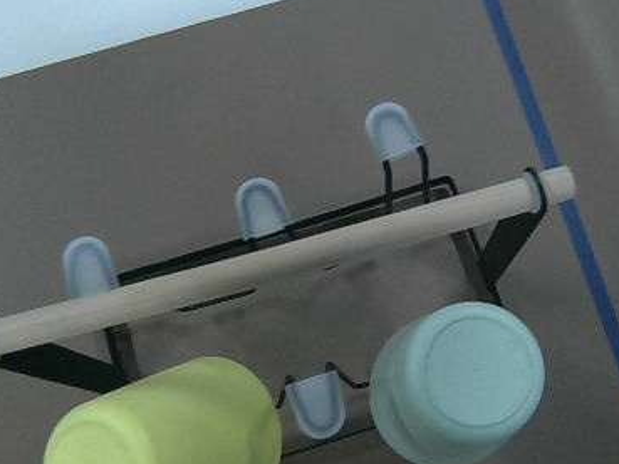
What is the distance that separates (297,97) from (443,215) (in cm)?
23.8

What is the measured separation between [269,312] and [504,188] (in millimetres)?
213

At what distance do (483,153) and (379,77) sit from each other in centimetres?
8.5

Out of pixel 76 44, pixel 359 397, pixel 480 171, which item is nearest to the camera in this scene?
pixel 359 397

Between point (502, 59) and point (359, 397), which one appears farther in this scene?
point (502, 59)

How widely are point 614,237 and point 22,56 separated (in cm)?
48.5

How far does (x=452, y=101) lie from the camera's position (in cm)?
50.9

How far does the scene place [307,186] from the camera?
0.501 m

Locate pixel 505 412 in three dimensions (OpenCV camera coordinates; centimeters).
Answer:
(7.9, 7.3, 30.5)

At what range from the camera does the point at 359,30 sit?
528 mm

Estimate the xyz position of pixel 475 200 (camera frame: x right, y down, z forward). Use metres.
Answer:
(0.066, -0.013, 0.304)

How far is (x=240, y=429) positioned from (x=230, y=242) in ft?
0.558

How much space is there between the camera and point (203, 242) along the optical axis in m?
0.497

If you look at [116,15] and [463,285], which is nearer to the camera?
[463,285]

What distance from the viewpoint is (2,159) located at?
52.3 centimetres

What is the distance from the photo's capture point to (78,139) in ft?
1.715

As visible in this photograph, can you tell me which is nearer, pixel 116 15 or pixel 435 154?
pixel 435 154

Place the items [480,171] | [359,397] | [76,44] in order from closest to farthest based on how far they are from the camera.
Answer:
[359,397]
[480,171]
[76,44]

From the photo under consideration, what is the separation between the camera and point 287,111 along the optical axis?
1.696ft

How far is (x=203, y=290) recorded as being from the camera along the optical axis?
30.3cm

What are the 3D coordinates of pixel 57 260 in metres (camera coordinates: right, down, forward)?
(-0.157, 0.018, 0.501)

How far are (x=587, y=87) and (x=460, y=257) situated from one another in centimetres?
14.3

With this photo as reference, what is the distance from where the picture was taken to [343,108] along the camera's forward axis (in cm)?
51.4
